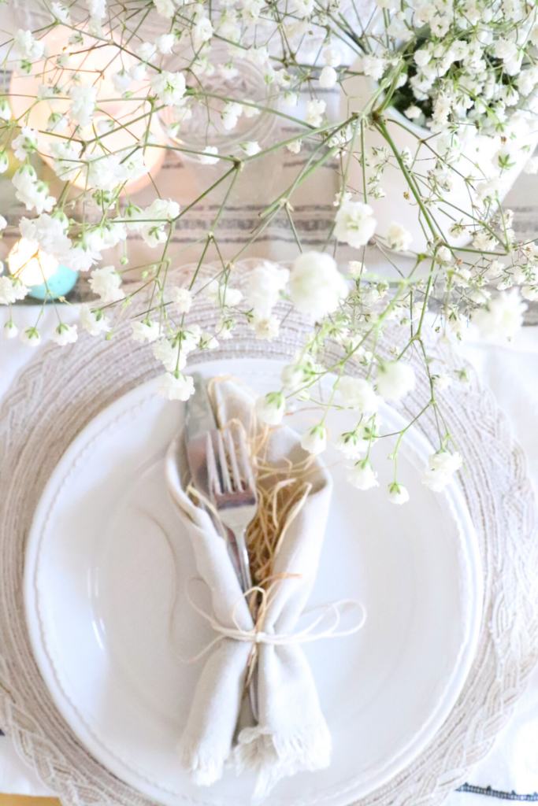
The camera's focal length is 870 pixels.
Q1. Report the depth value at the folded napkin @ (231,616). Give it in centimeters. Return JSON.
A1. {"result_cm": 50.0}

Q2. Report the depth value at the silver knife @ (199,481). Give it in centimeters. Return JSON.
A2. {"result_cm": 50.9}

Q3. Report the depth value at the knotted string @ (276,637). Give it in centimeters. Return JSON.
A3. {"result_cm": 50.4}

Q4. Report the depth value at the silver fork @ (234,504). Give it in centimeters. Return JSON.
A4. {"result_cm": 50.7}

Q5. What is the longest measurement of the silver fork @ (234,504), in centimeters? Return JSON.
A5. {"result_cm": 17.0}

